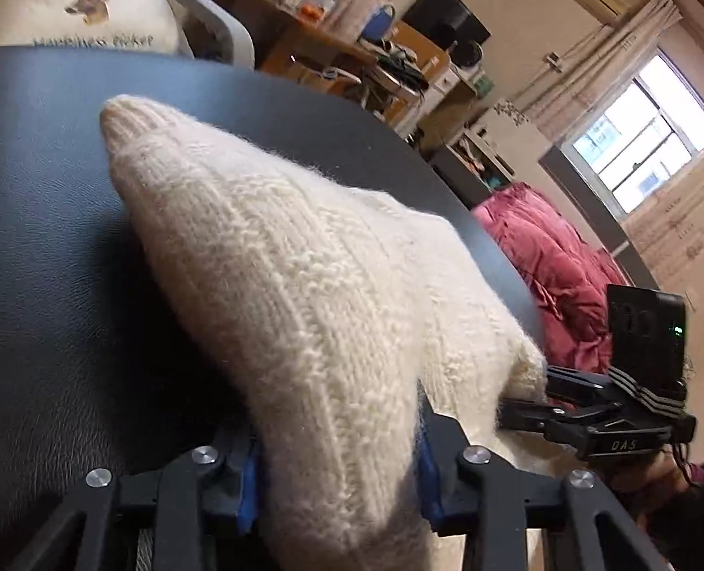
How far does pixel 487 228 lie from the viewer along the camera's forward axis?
3.043ft

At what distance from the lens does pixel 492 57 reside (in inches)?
89.80

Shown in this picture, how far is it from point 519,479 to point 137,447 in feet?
0.421

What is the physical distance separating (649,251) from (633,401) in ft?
9.438

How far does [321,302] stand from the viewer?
0.096 meters

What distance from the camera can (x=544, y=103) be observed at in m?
2.237

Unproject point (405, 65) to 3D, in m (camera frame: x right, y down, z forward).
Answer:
(0.269, -1.075, 1.537)

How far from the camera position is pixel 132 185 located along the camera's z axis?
10.7 centimetres

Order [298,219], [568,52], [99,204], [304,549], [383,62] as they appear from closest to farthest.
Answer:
[304,549]
[298,219]
[99,204]
[383,62]
[568,52]

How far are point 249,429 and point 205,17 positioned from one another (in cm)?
81.0

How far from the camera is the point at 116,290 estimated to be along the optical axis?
14.3 cm

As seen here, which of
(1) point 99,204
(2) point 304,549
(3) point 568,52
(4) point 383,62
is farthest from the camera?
(3) point 568,52

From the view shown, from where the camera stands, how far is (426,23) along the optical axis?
1879 millimetres

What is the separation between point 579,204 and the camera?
7.619 feet

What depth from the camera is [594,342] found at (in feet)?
2.682

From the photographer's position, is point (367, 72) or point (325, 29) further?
point (367, 72)

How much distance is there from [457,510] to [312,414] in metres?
0.042

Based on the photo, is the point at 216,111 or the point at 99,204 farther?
the point at 216,111

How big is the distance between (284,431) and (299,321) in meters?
0.029

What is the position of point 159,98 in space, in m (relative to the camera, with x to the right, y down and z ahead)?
(-0.165, -0.162, 0.252)

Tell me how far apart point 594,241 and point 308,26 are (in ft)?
8.127

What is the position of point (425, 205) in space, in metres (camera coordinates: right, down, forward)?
(0.097, -0.105, 0.464)

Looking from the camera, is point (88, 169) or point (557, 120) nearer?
point (88, 169)
